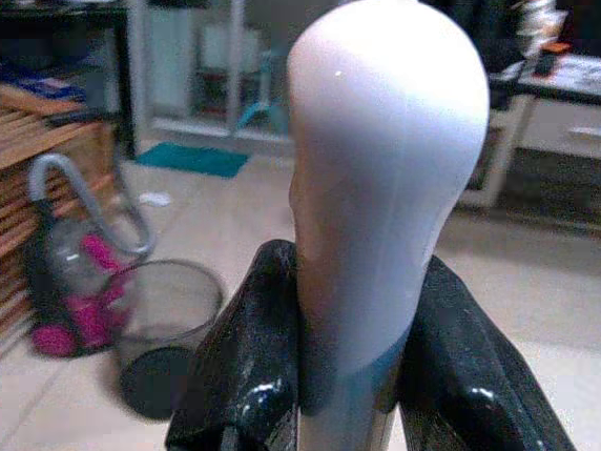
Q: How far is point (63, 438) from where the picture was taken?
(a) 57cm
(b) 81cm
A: b
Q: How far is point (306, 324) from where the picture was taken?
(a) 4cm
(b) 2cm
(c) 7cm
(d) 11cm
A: c
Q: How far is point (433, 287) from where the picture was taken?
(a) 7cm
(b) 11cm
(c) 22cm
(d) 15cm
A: a
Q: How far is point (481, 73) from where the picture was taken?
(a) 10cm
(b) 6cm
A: b
